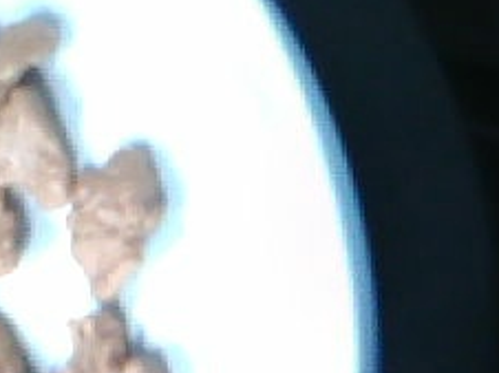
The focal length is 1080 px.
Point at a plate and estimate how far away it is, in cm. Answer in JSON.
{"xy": [177, 60], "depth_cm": 16.3}
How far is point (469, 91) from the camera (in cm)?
15.3
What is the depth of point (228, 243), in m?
0.16
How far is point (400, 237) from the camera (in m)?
0.16
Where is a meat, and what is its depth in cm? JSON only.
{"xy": [120, 206], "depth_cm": 17.0}
